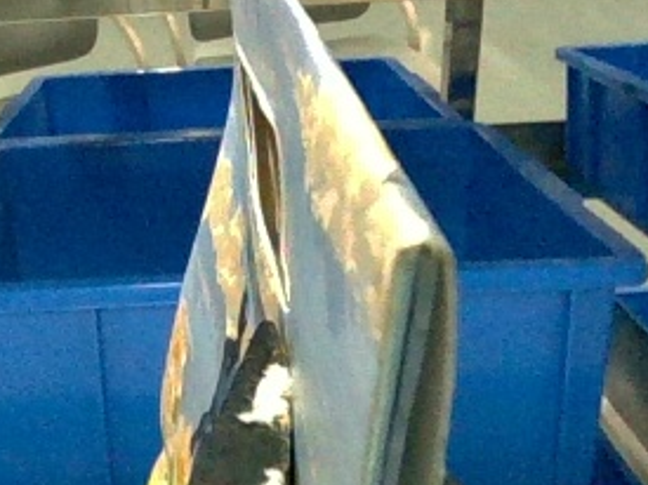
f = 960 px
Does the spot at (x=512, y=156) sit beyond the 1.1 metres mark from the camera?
no
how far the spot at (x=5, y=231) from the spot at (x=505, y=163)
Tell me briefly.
roughly 0.438 metres
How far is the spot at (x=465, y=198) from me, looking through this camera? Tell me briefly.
The spot at (x=465, y=198) sits about 0.890 metres away.
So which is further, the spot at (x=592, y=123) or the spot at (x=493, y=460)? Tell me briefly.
The spot at (x=592, y=123).
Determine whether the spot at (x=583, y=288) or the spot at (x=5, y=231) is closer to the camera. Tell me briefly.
Looks like the spot at (x=583, y=288).
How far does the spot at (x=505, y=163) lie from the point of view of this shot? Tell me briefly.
It's roughly 0.791 metres from the lens.
